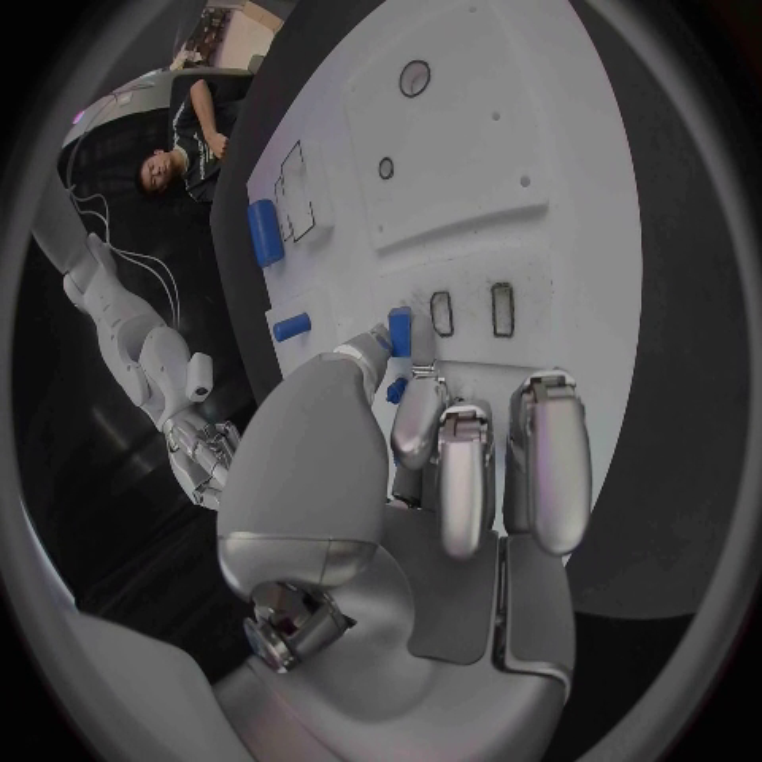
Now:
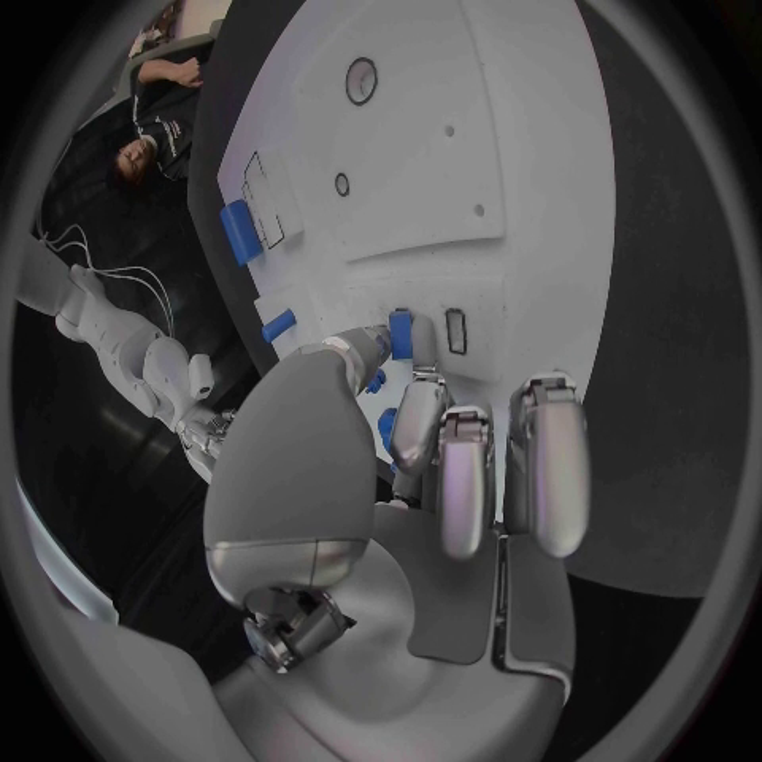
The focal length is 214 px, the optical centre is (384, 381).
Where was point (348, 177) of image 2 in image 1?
[393, 160]
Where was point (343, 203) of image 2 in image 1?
[385, 186]
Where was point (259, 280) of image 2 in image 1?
[274, 289]
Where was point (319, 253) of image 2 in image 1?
[348, 248]
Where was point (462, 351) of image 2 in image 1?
[509, 333]
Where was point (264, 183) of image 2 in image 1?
[301, 173]
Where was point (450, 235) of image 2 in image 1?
[497, 206]
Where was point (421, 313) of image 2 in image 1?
[463, 294]
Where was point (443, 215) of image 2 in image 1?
[490, 187]
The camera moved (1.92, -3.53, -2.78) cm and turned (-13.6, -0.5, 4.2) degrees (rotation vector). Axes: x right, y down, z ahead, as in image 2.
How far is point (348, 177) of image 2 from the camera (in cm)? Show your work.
In image 1: (393, 160)
Lens distortion: too large to triangulate
Depth by eye ≈ 10.6 cm
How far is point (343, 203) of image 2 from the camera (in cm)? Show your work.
In image 1: (385, 186)
Lens distortion: too large to triangulate
Depth by eye ≈ 11.9 cm
